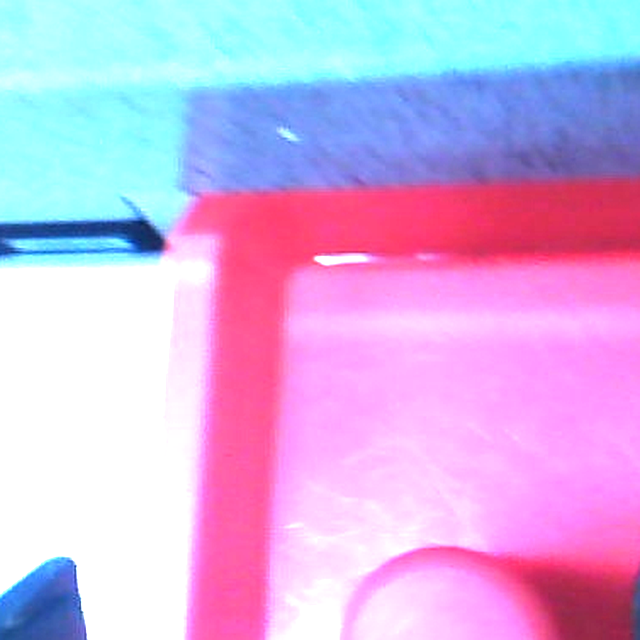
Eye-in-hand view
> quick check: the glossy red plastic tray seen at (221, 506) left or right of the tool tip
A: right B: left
B
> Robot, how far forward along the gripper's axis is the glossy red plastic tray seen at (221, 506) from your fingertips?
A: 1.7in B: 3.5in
B
